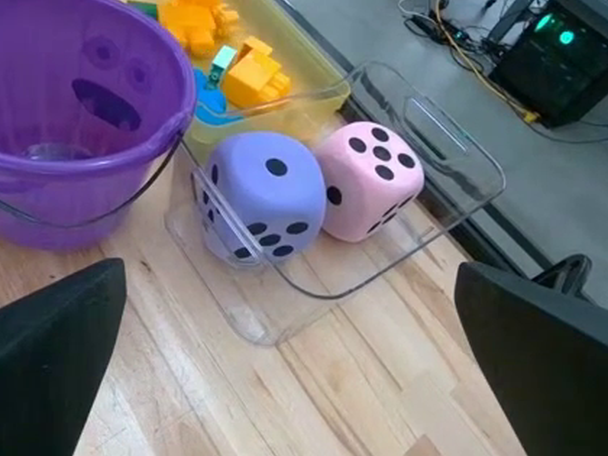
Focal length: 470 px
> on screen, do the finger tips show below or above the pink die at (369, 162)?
below
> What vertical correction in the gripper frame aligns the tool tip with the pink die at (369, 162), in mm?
down: 53 millimetres
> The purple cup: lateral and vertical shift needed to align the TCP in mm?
left: 169 millimetres; up: 16 millimetres
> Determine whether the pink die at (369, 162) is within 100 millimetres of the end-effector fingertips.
no
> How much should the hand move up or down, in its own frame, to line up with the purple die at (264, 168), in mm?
down: 45 millimetres
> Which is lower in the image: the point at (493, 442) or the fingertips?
the point at (493, 442)
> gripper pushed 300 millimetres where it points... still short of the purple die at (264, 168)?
no
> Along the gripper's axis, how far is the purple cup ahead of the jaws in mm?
265 millimetres
